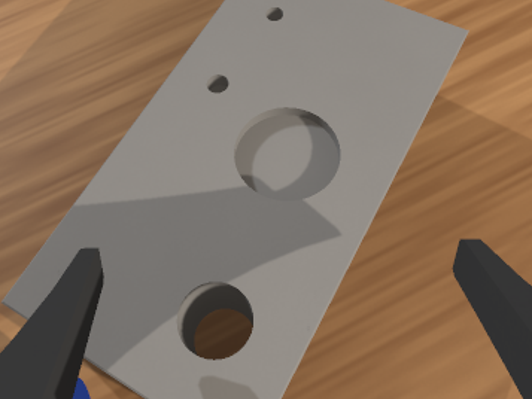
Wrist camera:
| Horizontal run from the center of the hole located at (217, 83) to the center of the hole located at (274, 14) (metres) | 0.029 |
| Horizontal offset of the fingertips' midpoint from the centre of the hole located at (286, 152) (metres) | 0.034 |
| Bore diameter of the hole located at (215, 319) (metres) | 0.018 |
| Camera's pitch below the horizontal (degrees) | 67 |
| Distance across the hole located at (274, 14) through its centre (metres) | 0.005 |
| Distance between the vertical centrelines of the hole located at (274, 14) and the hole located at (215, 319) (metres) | 0.091 |
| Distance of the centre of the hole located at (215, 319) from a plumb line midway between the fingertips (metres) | 0.017 |
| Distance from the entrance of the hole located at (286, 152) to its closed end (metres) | 0.004 |
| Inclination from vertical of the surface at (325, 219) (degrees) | 90 |
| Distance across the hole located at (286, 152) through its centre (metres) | 0.028 |
